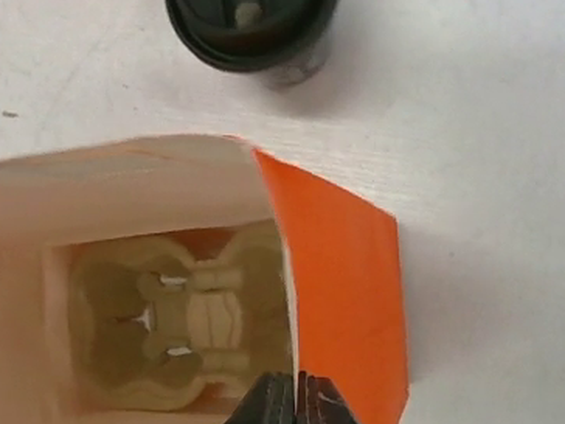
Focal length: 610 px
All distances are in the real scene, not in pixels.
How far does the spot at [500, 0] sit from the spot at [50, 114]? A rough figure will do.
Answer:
308 mm.
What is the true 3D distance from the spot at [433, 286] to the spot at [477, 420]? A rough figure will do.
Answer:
88 mm.
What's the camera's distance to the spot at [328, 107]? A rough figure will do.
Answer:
401 mm.
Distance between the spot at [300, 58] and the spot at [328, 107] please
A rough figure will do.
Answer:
76 mm.
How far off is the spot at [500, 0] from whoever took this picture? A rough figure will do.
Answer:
382 mm.
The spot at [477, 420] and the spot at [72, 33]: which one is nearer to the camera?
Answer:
The spot at [477, 420].
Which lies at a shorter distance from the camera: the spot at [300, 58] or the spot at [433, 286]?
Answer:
The spot at [300, 58].
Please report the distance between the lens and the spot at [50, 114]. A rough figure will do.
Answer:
442 mm.
